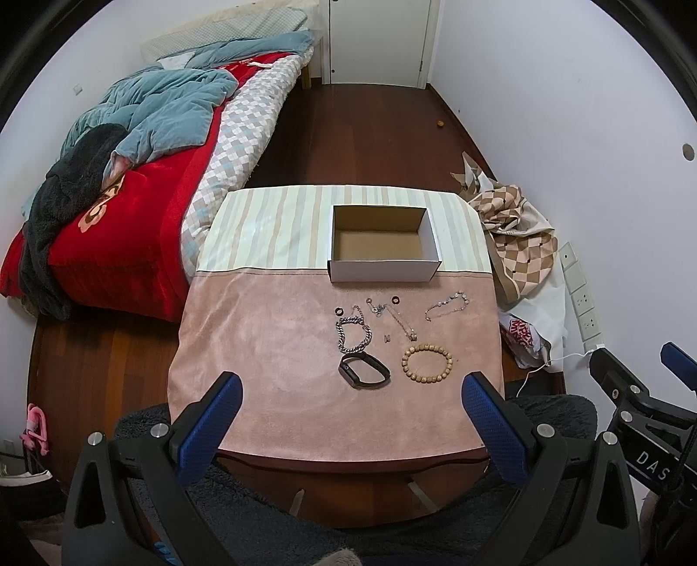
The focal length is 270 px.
Is pixel (162, 353) in excess of 14 inches from the lens?
A: No
B: Yes
B
How do the empty white cardboard box at (384, 244) and the cloth-covered table at (262, 348) compare, which is closer to the camera?
A: the cloth-covered table
B: the empty white cardboard box
A
Camera-to-black wristband at (364, 370) range?
A: 7.4 inches
B: 15.5 inches
C: 1.7 inches
D: 3.5 inches
B
distance from the empty white cardboard box at (384, 244) to the cloth-covered table at (262, 348)?
A: 22.9 inches
B: 11.3 inches
C: 5.5 inches
D: 46.6 inches
B
From where the camera is, is pixel (551, 232) the more distant one compared to the bed at (131, 196)?
A: Yes
B: No
A
Estimate the camera's range to pixel (259, 170).
A: 28.6 inches
B: 80.1 inches
C: 134.0 inches
D: 47.9 inches
D
Distance of pixel (418, 291) from the lens?
A: 35.7 inches
B: 17.9 inches
B
What's the spatial distance between the black wristband at (364, 370) and the bed at (131, 196)?
A: 27.8 inches
B: 54.5 inches
A
